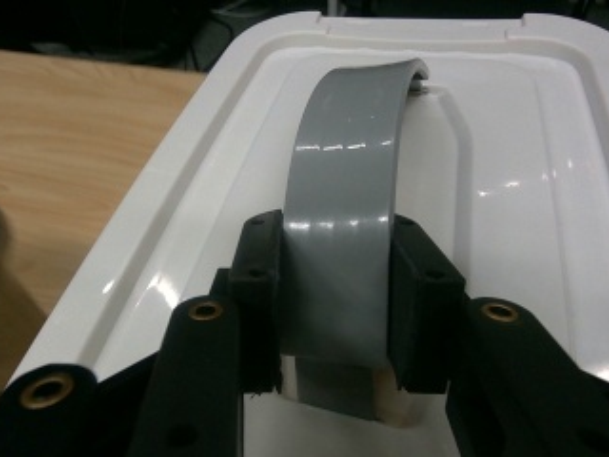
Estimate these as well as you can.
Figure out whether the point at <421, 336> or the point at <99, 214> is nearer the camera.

the point at <421, 336>

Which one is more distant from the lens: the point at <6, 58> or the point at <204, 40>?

the point at <204, 40>

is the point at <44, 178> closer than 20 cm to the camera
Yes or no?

no

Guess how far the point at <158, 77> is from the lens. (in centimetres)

42.2 cm

